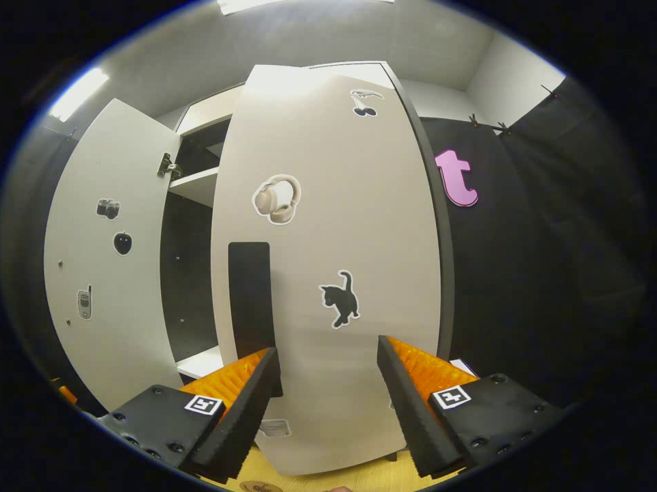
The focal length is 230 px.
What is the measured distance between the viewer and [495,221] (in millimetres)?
731

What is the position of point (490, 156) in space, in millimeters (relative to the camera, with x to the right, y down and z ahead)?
(786, -498, 764)

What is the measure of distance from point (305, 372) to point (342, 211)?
24.8cm

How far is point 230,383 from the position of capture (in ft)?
0.29

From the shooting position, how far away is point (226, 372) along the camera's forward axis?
100mm

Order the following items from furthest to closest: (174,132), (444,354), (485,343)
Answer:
(485,343), (174,132), (444,354)

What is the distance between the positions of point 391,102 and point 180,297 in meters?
0.64

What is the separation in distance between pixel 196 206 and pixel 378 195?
0.46 metres

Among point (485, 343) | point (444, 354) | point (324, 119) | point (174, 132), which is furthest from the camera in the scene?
point (485, 343)

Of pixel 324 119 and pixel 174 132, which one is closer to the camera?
pixel 324 119

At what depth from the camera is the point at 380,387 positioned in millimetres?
240

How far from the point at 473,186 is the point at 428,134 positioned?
353 millimetres

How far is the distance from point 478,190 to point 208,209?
3.348ft

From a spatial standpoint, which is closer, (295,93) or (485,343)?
(295,93)

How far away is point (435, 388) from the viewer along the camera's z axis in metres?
0.07

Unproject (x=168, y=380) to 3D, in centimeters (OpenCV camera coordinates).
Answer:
(-35.7, 34.3, 30.1)

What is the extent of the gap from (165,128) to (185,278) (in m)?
0.42

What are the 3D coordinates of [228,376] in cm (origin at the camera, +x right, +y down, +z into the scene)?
(-5.7, 8.5, 9.6)

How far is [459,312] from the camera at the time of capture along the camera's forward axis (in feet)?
2.40

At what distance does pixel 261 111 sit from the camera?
30.3 centimetres

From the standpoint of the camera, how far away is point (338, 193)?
0.905 feet

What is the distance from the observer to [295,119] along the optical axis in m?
0.29

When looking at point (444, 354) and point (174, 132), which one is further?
point (174, 132)
